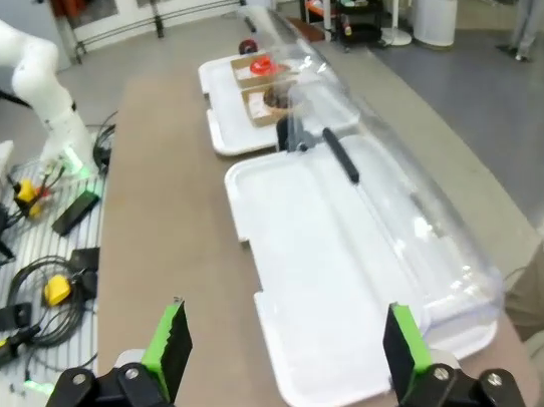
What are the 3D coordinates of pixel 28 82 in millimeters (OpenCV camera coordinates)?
(-592, -299, 715)

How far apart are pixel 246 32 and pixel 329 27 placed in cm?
88.6

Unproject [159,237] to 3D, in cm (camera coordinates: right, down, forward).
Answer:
(-19.6, 5.8, 61.2)

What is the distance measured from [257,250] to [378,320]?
210mm

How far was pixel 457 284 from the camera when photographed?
32.2 centimetres

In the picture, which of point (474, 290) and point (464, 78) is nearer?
point (474, 290)

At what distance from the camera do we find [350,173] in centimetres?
38.1

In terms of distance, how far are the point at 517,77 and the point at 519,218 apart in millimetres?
1706

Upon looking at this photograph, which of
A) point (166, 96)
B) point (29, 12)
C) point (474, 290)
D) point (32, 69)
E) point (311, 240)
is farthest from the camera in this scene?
point (29, 12)

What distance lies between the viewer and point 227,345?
467 mm

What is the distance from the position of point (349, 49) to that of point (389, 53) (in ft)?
1.15

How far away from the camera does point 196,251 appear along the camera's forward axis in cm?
58.3

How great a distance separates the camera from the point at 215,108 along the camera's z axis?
32.76 inches

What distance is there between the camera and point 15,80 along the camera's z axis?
0.71 m

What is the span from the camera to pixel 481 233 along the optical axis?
59.98 inches

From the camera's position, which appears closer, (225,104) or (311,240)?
(311,240)

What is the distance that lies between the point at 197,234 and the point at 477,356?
1.562ft

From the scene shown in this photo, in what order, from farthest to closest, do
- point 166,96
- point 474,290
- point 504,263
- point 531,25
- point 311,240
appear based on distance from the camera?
1. point 531,25
2. point 504,263
3. point 166,96
4. point 311,240
5. point 474,290

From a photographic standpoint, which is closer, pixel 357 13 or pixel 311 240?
pixel 311 240

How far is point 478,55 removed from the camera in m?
2.76

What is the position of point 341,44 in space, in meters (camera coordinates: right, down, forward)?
(0.619, -1.419, 2.998)

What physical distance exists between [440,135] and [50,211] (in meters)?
2.04

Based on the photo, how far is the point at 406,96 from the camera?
2340 mm
